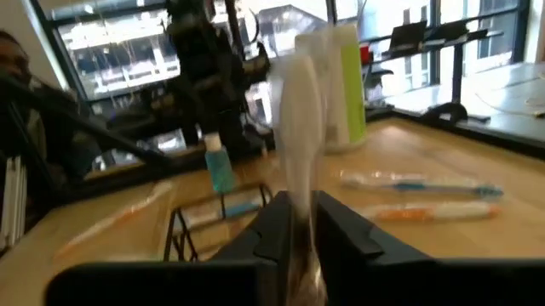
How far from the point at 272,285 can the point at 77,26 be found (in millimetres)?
3705

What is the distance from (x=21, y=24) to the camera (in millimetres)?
2523

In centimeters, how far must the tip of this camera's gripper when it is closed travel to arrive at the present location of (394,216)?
23.3

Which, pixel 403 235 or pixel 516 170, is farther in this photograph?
pixel 516 170

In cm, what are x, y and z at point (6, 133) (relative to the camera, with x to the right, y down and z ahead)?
(-45.3, -3.3, 45.7)

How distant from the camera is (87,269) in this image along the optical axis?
34 mm

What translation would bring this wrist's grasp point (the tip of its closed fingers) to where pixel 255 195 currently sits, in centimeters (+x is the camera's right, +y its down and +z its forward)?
(-4.3, 4.5, 30.5)

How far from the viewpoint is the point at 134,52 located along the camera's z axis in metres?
3.01

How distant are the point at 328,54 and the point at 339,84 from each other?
0.05 meters

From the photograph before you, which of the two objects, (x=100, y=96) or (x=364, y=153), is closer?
(x=364, y=153)

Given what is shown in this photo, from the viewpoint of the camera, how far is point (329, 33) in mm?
432

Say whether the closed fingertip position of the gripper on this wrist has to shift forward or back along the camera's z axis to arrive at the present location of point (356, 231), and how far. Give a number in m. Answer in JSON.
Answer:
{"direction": "back", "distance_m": 0.039}

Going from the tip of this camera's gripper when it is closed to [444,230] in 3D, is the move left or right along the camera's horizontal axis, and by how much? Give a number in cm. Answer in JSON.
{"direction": "right", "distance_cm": 15.5}

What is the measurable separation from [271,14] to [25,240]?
10.856 feet

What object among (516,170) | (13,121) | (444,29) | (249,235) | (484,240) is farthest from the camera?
(444,29)

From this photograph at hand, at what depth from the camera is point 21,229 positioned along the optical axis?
433 millimetres

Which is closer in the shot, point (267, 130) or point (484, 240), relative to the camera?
point (484, 240)

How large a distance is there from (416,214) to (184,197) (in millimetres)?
342

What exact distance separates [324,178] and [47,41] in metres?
3.49

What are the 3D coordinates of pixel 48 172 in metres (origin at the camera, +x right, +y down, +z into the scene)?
(-0.419, 0.036, 0.499)

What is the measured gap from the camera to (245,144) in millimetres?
564

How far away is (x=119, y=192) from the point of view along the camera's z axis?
525mm

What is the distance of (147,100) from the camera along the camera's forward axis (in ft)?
1.24

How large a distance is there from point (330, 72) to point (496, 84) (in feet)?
13.59

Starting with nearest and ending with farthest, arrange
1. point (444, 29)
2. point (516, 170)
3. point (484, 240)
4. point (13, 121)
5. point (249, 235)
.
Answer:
point (249, 235) < point (484, 240) < point (516, 170) < point (13, 121) < point (444, 29)

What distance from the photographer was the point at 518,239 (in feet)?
0.81

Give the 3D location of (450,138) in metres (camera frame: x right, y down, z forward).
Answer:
(0.295, -0.025, 0.471)
